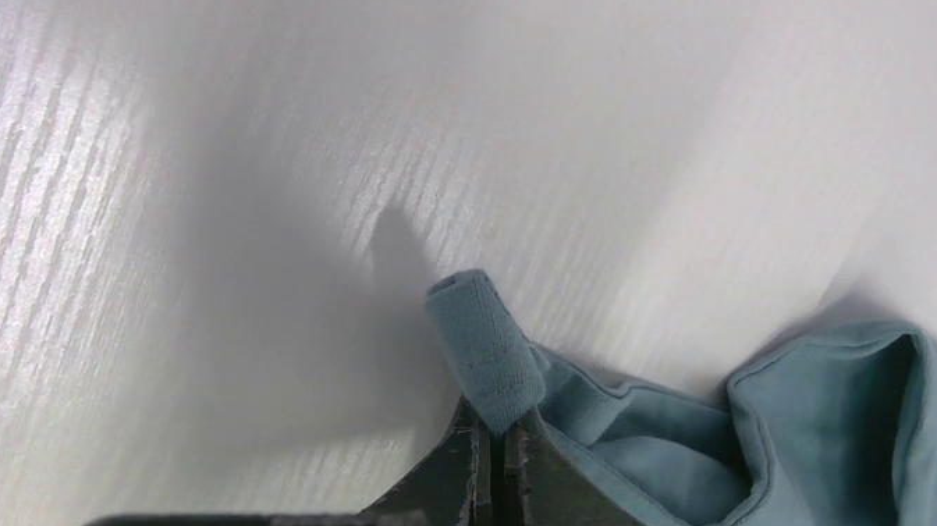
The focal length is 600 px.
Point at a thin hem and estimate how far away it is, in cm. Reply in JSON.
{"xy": [481, 343], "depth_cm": 12.8}
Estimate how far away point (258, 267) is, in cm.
11.7
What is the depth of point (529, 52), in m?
0.12
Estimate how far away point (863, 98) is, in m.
0.17
